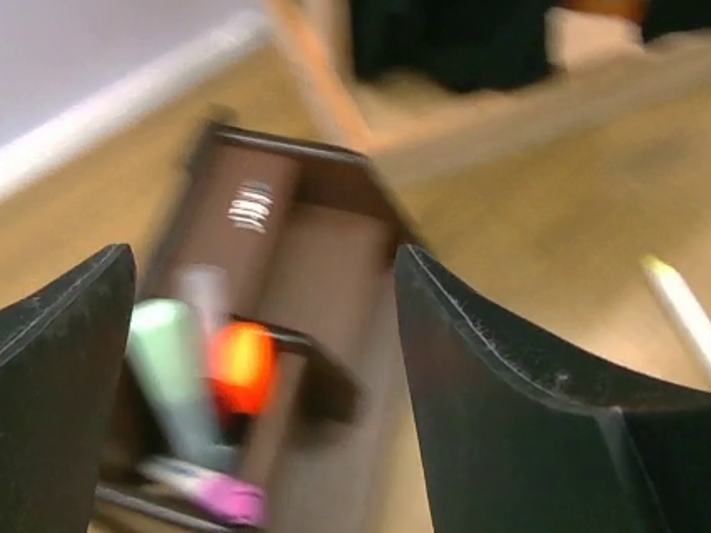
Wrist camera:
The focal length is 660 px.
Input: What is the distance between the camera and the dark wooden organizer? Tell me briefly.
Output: It's 0.329 m away.
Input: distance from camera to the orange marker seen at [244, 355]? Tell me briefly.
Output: About 0.252 m.
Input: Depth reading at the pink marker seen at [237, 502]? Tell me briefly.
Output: The camera is 0.223 m from the pink marker seen at [237, 502].
